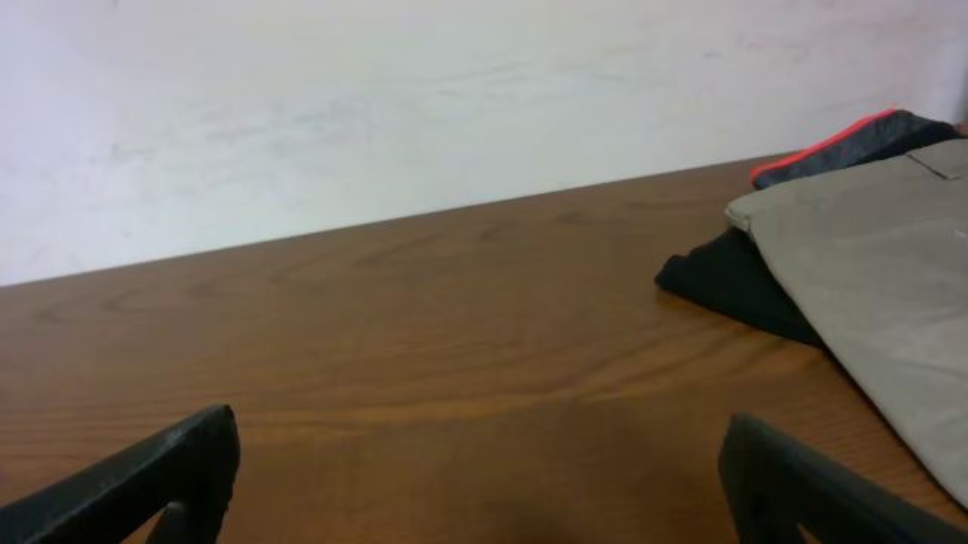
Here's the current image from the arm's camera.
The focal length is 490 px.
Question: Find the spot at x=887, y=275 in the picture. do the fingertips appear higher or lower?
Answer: lower

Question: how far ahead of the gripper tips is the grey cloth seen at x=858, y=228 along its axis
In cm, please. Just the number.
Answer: 28.7

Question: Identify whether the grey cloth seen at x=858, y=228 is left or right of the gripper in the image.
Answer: right

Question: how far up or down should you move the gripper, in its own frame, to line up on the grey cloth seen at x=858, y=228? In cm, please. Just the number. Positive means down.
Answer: 5.7

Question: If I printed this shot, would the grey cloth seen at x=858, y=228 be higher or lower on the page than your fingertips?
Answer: higher

